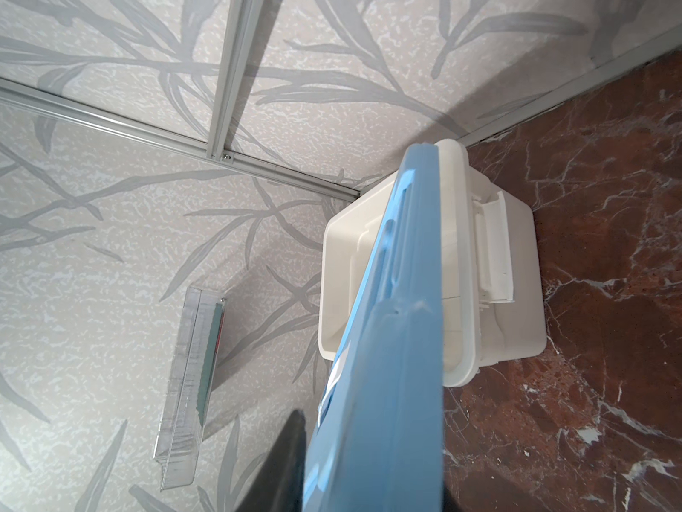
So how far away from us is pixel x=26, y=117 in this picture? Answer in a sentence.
In camera coordinates, pixel x=26, y=117 has a depth of 0.566 m.
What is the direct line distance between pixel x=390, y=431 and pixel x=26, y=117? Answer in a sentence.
The direct distance between pixel x=390, y=431 and pixel x=26, y=117 works out to 0.848 m.
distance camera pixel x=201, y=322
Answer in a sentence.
Seen from the camera, pixel x=201, y=322 lies at a depth of 0.613 m.
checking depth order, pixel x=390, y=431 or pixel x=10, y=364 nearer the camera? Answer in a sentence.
Looking at pixel x=390, y=431 and pixel x=10, y=364, the camera sits closer to pixel x=390, y=431.
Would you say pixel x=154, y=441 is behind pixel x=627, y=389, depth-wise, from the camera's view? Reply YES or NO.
YES.
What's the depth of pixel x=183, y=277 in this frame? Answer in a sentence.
From where the picture was taken, pixel x=183, y=277 is about 0.675 m away.
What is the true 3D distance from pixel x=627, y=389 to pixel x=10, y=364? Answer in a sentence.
In the real scene, pixel x=627, y=389 and pixel x=10, y=364 are separated by 0.934 m, point to point.
